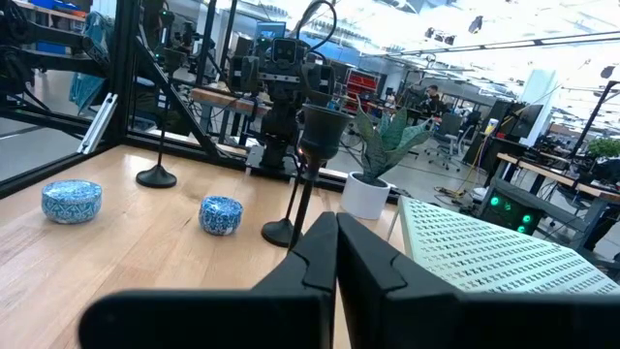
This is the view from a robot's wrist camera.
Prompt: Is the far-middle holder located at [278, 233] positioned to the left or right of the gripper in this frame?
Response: Left.

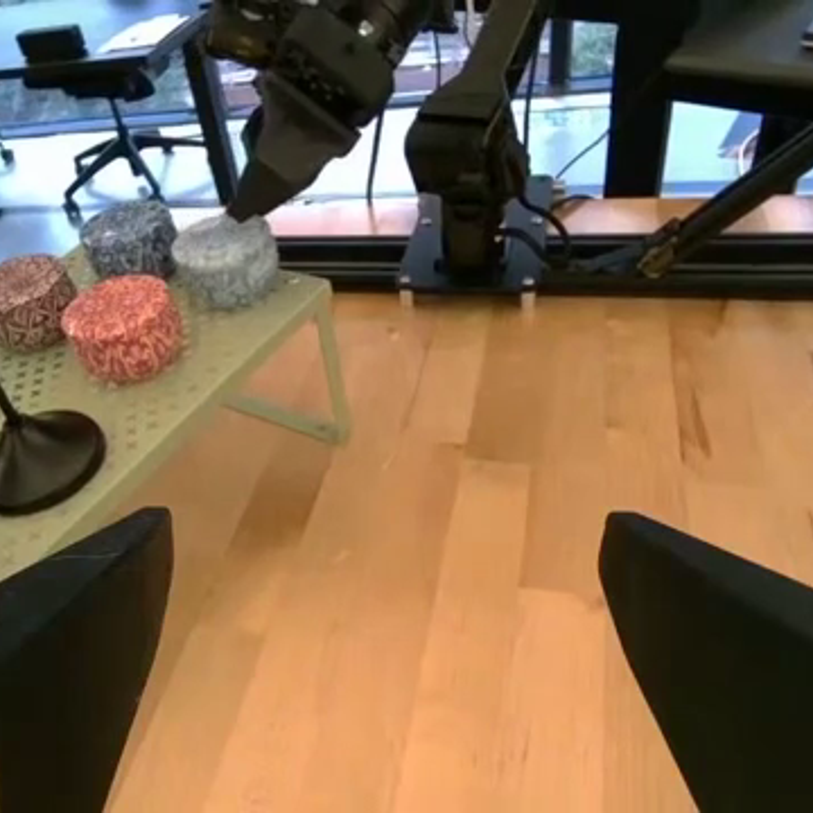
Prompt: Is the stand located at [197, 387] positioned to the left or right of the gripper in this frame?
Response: Left.

